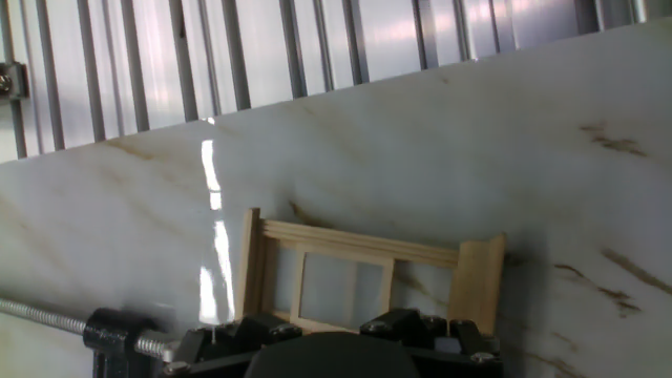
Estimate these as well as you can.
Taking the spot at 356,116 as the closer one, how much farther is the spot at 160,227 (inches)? I'd say 1.9 in.
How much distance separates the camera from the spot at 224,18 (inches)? Its depth is about 12.0 in.
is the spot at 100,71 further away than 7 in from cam yes
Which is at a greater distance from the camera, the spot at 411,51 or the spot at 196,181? The spot at 196,181.
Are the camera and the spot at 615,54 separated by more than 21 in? no
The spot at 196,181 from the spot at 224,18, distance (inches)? Around 4.2 in, point to point.
